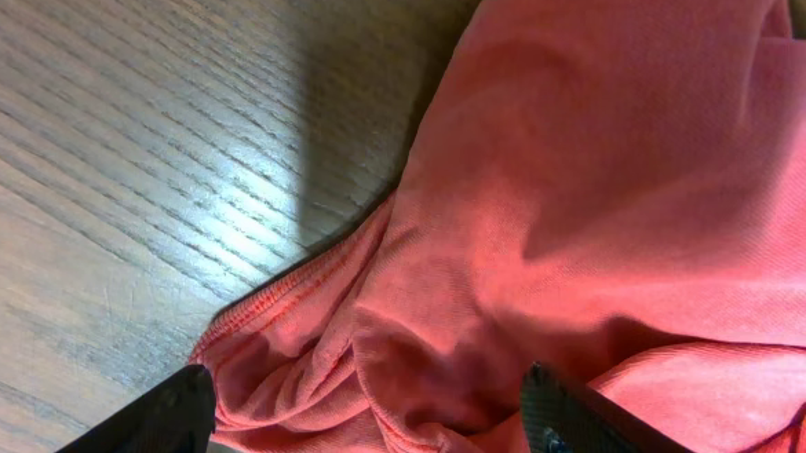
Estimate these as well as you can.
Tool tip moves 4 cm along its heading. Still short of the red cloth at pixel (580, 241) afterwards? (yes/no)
No.
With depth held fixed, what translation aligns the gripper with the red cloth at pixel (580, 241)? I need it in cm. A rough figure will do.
Right by 5 cm; up by 2 cm.
